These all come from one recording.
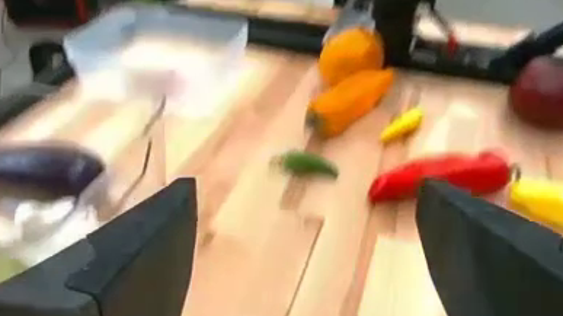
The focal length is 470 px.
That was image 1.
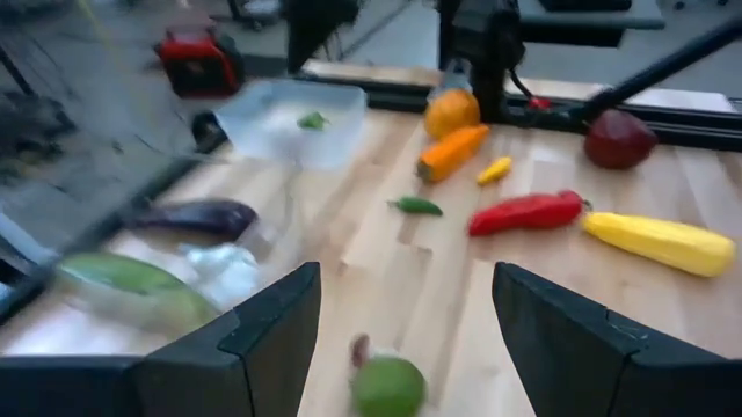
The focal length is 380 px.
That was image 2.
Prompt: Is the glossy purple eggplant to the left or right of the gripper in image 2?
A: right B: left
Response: B

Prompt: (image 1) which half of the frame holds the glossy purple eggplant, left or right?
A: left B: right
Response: A

